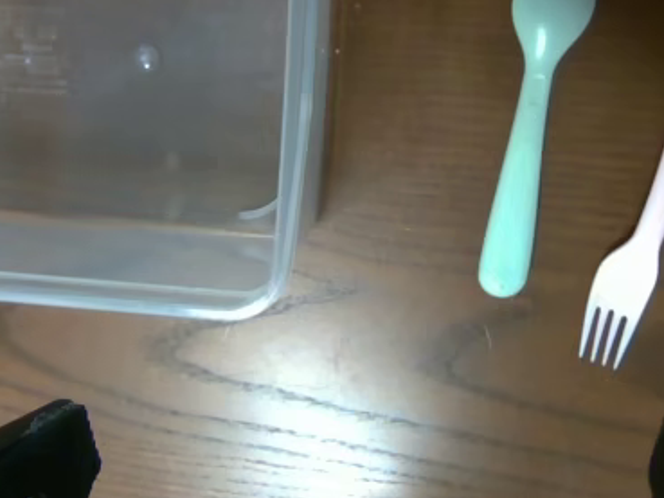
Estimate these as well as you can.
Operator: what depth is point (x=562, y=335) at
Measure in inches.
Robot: 10.4 inches.
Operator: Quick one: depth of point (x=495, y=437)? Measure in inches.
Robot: 11.0 inches.
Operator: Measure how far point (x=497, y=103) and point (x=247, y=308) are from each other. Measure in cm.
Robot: 14.7 centimeters.
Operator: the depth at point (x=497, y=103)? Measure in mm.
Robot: 254 millimeters.
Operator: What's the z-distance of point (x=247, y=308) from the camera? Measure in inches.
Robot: 7.3 inches.
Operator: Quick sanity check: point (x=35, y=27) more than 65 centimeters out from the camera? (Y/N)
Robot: N.
